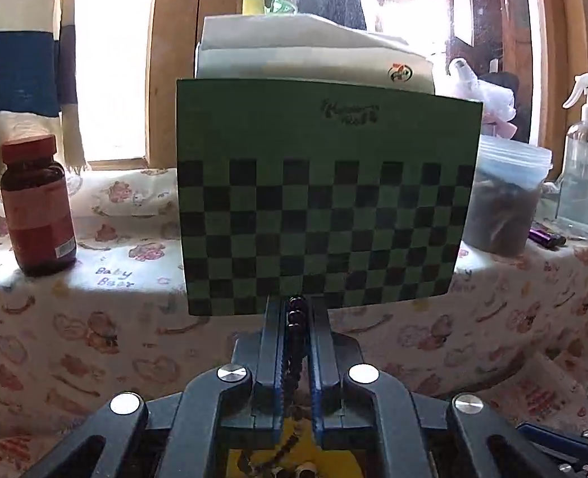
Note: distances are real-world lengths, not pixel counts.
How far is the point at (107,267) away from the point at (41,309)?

2.5 inches

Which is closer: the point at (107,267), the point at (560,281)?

The point at (107,267)

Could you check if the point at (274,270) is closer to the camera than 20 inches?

Yes

